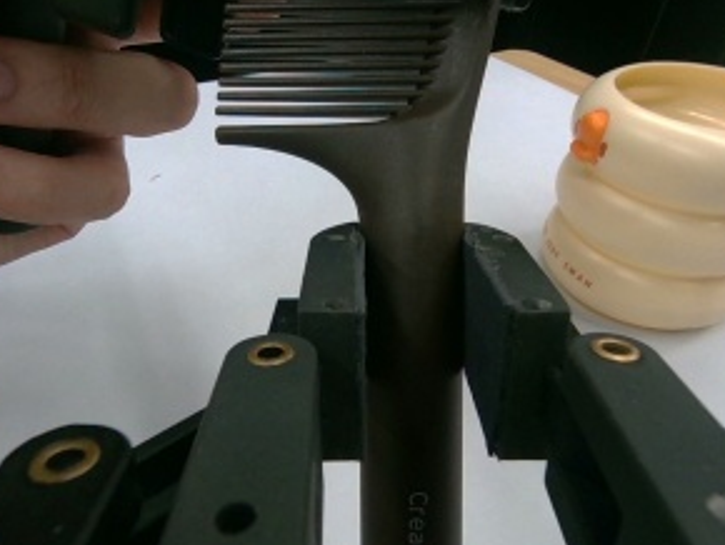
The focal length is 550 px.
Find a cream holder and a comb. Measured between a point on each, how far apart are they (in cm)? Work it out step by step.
Cream holder: at (701, 148), depth ≈ 20.0 cm
Comb: at (351, 66), depth ≈ 9.7 cm
Difference across the image ≈ 12.6 cm
Depth difference = 20.0 − 9.7 = 10.3 cm
Straight-line distance = √(difference across the image² + depth difference²) = √(12.6² + 10.3²) = 16.3 cm
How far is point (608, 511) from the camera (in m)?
0.064
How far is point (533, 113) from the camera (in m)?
0.459
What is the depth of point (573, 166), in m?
0.252
